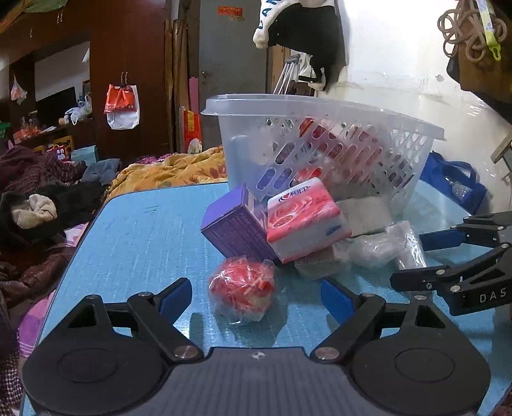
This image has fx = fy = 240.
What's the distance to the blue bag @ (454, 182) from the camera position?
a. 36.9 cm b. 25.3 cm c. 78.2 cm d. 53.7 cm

d

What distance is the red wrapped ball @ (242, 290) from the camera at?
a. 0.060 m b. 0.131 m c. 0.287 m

b

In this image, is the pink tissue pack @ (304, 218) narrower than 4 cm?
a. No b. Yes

a

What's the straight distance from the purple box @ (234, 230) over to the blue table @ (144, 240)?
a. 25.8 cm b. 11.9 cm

b

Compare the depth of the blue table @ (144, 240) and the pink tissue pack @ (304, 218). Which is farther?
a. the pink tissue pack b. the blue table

b

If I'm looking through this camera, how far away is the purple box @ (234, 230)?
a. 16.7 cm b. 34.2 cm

a

